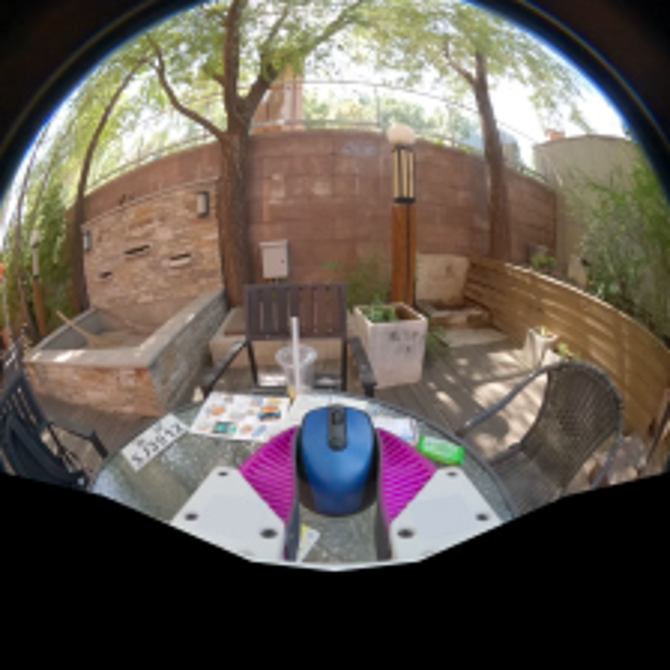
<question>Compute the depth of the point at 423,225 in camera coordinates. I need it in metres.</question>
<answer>approximately 3.182 metres</answer>
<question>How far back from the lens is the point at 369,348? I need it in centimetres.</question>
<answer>approximately 171.0 centimetres</answer>
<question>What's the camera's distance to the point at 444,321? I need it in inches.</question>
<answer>approximately 112.7 inches</answer>
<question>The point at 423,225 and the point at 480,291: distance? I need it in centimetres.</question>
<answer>approximately 116.2 centimetres</answer>
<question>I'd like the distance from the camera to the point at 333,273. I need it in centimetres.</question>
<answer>approximately 332.2 centimetres</answer>
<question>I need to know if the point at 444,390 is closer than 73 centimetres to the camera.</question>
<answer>no</answer>
